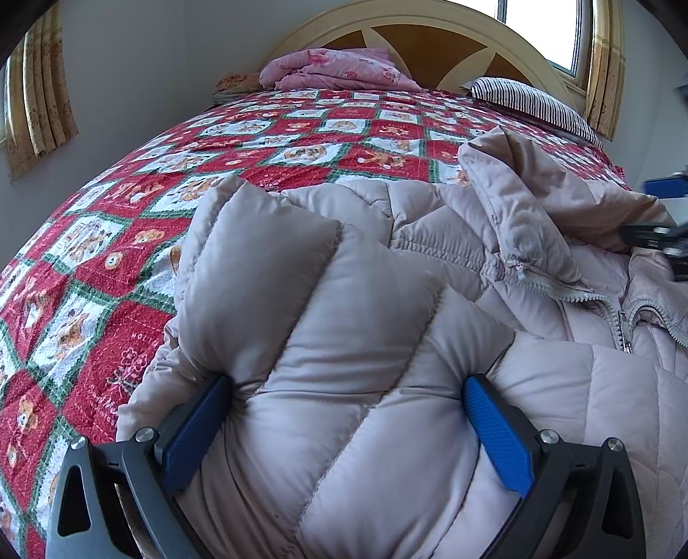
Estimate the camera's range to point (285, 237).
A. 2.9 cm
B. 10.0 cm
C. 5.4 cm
B

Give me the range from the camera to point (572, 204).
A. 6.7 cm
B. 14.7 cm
B

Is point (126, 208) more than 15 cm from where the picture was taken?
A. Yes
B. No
A

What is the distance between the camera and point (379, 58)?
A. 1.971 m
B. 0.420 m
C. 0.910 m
C

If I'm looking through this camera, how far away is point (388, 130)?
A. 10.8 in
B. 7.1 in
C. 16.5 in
C

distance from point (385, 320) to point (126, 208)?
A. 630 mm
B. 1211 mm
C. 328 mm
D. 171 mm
C

